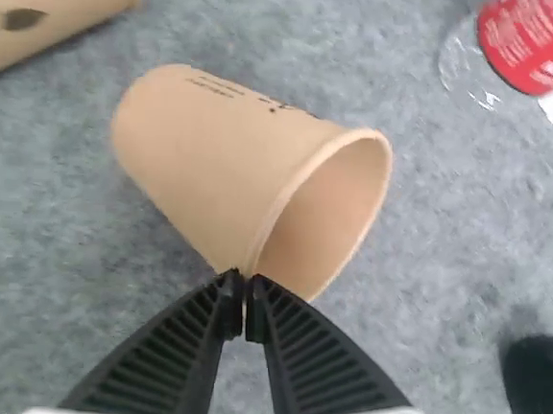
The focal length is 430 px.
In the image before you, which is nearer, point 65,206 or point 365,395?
point 365,395

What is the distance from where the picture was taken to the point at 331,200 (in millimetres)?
185

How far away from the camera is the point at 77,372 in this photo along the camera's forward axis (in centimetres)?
17.1

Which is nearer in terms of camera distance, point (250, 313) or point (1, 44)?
point (250, 313)

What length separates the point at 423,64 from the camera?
274 mm

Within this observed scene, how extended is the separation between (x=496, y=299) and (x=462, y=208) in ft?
0.18

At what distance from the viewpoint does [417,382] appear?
0.22 m

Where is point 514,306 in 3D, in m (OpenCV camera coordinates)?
(0.135, 0.057, 0.246)

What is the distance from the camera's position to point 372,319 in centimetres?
21.7

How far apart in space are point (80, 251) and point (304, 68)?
15.1cm

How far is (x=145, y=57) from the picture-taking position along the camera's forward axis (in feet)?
0.71

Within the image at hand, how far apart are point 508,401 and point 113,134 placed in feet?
0.78

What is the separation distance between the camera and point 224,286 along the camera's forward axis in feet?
0.40

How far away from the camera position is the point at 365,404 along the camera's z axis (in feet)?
0.27

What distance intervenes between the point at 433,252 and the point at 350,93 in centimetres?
10.1

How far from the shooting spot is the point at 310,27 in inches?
9.99

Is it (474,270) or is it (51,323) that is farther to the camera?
(474,270)

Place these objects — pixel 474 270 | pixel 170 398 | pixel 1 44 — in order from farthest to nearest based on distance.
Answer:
1. pixel 474 270
2. pixel 1 44
3. pixel 170 398

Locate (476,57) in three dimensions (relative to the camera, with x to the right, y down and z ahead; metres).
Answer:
(0.116, -0.087, 0.254)

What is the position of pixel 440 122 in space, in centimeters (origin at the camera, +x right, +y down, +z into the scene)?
(10.0, -5.2, 26.5)

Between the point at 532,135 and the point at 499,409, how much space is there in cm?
17.3

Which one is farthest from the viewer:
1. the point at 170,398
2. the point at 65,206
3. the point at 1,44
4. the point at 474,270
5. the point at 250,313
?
the point at 474,270

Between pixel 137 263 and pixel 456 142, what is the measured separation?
197mm
